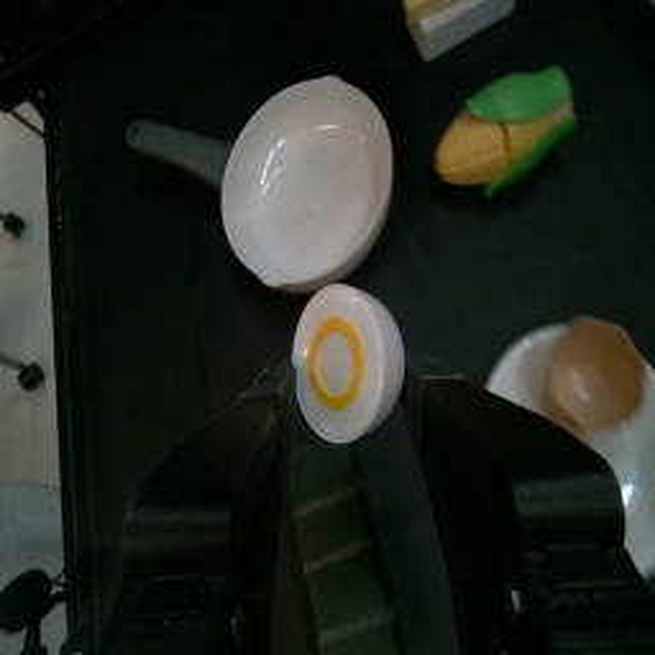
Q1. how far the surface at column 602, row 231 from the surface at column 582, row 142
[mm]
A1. Approx. 53 millimeters

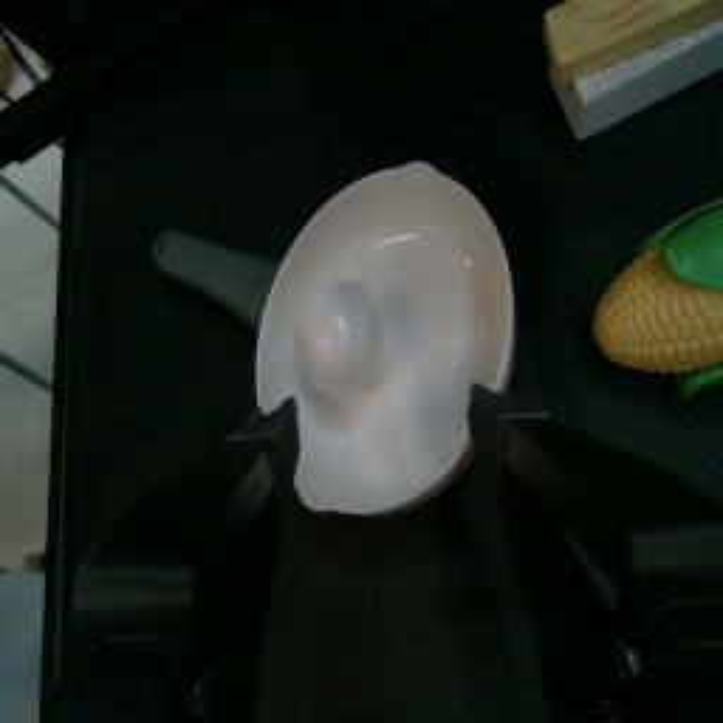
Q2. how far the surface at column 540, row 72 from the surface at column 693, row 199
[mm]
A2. Approx. 94 millimeters

